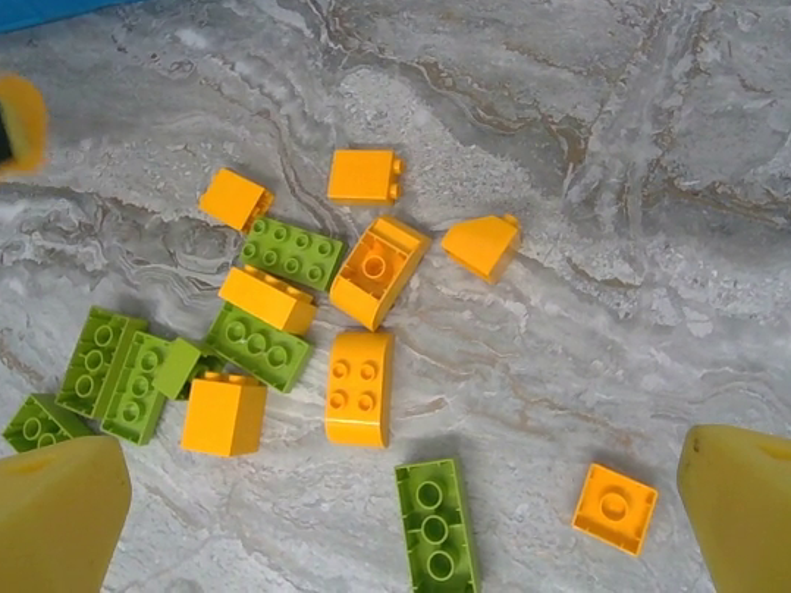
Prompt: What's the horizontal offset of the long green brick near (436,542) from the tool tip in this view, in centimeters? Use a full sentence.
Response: The arm's lateral step to align the jaws with the long green brick near (436,542) is 1.9 cm to the right.

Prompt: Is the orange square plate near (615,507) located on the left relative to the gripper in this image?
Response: nope

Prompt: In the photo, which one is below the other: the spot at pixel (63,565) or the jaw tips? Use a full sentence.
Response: In the photo, the spot at pixel (63,565) is below the jaw tips.

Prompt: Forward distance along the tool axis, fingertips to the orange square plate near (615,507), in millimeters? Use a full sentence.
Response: Counting only the direction the gripper points, the orange square plate near (615,507) is ahead of the jaw tips by 122 mm.

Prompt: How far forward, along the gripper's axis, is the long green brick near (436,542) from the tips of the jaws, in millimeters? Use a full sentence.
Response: Looking down the gripper's axis, the fingertips are behind the long green brick near (436,542) by 119 mm.

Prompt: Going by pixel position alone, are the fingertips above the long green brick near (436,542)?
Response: Yep.

